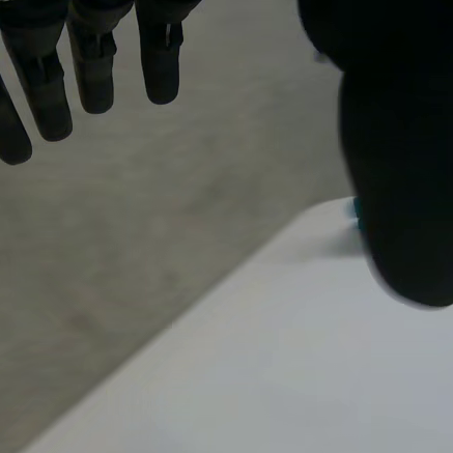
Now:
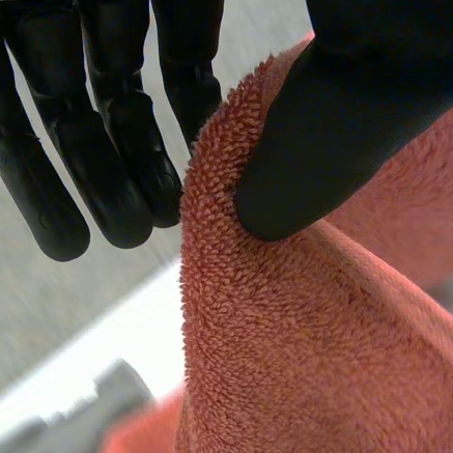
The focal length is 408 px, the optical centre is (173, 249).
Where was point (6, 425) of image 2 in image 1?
out of view
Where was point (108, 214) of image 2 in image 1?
moved
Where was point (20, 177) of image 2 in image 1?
moved
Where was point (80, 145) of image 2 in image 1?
moved
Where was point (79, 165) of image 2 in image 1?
moved
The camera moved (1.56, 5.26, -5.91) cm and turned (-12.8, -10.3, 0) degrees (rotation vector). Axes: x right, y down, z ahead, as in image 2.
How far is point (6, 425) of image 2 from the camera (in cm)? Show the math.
In image 1: out of view, so can't triangulate
Depth ≈ 53.4 cm
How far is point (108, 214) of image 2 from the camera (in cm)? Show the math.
In image 1: it moved, so can't triangulate
Depth ≈ 12.3 cm
